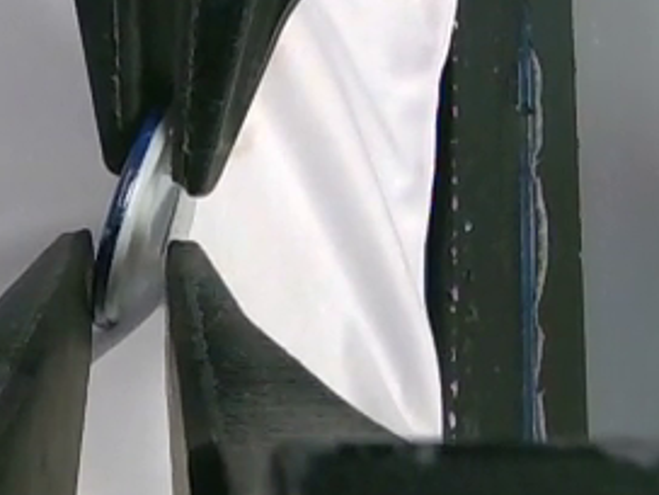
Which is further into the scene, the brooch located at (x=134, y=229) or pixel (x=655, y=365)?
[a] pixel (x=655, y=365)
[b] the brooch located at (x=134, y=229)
a
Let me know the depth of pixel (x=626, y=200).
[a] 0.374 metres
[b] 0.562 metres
b
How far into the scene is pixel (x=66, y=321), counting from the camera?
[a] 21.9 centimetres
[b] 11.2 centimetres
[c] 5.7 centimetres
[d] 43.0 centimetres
b
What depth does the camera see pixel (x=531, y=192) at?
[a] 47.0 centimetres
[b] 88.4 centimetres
a
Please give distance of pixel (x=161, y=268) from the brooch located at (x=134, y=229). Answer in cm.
1.4 centimetres
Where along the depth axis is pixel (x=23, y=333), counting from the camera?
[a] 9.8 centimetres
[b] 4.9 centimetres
a
